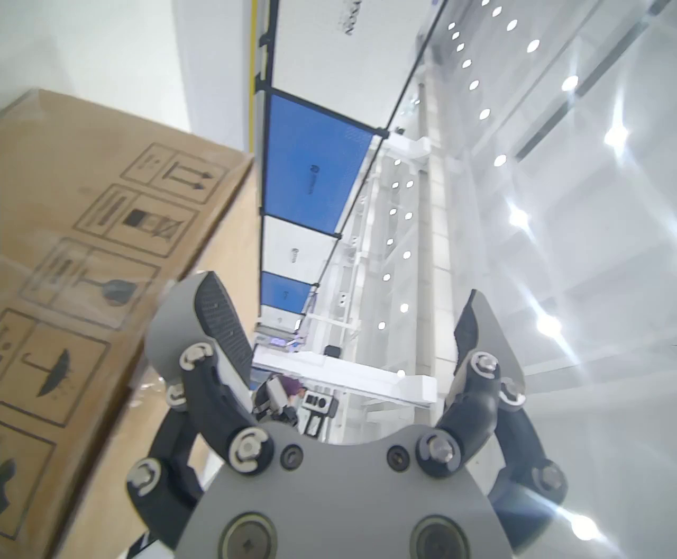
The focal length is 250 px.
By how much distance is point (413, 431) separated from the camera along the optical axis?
6.1 cm

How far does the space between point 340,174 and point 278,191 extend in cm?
77.2

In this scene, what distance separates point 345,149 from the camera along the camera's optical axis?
7.497 ft

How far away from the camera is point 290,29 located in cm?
164.4

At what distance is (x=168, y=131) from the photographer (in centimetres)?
15.2

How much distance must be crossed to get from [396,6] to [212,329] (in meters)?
2.217

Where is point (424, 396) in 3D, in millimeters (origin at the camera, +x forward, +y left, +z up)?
(6313, -2015, -2945)

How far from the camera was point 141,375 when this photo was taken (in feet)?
0.309

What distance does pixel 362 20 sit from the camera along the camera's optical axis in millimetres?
1536

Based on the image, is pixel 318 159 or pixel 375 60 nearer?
pixel 375 60

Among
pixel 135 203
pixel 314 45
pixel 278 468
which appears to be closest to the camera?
pixel 278 468

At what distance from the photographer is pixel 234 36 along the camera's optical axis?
1.413 metres

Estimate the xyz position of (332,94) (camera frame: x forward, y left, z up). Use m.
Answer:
(1.940, 0.101, 1.453)

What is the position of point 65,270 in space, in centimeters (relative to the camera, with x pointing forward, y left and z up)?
(9.7, 11.5, 0.4)

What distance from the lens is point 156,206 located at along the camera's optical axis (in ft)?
0.400

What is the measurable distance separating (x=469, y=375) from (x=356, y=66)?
229.9 centimetres

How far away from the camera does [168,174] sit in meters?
0.134

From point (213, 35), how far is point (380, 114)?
4.064 feet

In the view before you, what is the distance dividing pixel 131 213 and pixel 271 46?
7.755ft

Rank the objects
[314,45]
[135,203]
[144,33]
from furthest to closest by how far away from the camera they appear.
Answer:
[314,45] > [144,33] > [135,203]

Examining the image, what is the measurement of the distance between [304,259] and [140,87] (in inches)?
136.20

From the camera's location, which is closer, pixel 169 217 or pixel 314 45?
pixel 169 217

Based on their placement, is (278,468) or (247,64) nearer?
(278,468)
